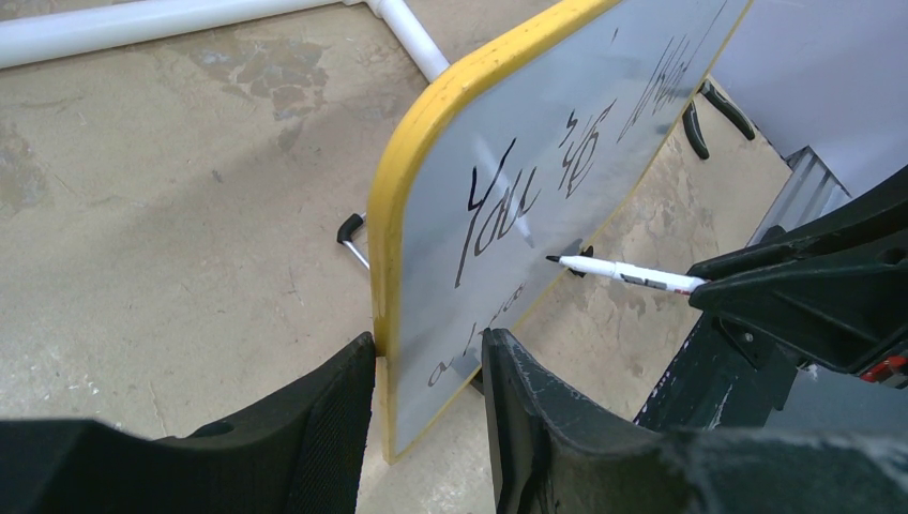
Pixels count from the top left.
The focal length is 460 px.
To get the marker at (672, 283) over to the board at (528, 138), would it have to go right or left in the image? Left.
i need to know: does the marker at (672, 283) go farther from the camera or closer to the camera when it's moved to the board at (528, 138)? Closer.
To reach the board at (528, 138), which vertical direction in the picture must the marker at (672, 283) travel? Up.
